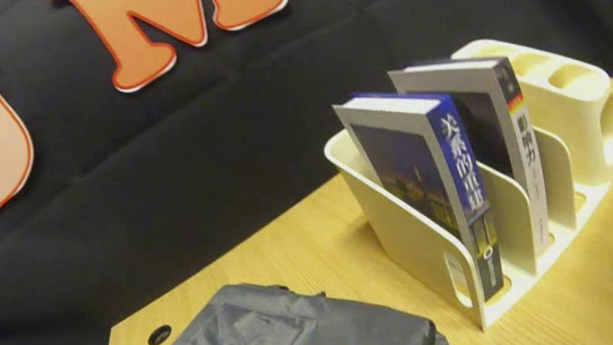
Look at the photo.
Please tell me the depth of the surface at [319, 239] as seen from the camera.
24.4 in
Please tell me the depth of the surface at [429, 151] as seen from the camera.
11.7 in
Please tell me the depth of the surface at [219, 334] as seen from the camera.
17.6 in
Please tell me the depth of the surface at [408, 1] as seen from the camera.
26.6 in
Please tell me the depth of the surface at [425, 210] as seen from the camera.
14.5 in
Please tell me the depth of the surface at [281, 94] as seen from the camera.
26.5 in
